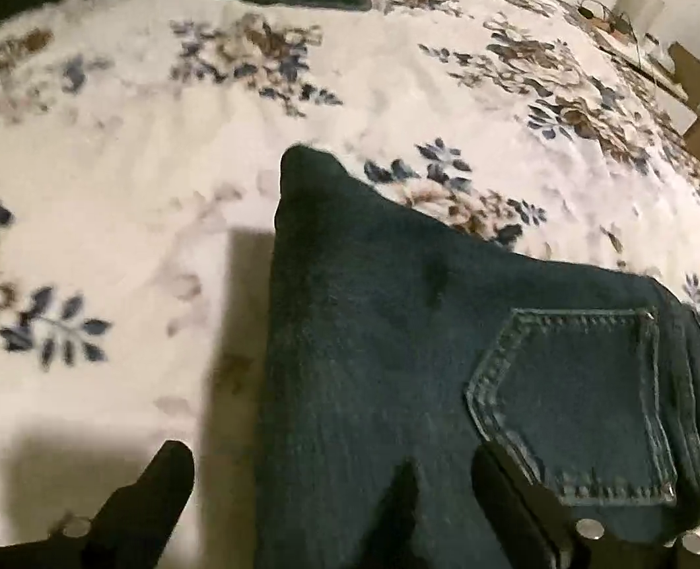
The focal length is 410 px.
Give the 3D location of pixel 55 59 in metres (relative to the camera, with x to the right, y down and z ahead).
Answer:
(-0.370, -0.310, 0.353)

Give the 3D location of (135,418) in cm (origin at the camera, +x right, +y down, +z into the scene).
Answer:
(-12.9, 7.8, 20.6)

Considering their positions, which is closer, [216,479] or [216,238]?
[216,479]

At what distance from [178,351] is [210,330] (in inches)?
0.98

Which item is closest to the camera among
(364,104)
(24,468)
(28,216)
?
(24,468)

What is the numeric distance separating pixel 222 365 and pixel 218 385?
13 millimetres

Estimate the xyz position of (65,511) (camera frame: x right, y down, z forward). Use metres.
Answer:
(-0.170, 0.131, 0.165)

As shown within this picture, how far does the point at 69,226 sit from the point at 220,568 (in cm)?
26.7

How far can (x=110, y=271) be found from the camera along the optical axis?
0.808ft

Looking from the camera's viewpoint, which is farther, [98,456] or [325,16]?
[325,16]

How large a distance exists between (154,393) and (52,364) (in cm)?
7.9

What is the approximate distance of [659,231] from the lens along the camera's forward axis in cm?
40.3

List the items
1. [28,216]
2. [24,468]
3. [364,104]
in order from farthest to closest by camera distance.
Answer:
[364,104]
[28,216]
[24,468]

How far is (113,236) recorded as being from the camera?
0.260 m

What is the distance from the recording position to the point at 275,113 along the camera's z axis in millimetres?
353

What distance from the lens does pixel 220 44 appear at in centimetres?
39.1

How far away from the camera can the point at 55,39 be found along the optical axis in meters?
0.372

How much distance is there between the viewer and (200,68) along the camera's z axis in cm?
36.5

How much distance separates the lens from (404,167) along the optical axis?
0.346m

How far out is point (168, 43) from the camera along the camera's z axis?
381 millimetres

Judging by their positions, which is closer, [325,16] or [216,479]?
[216,479]

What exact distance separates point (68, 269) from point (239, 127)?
19.3 centimetres

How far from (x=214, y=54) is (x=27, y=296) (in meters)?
0.322
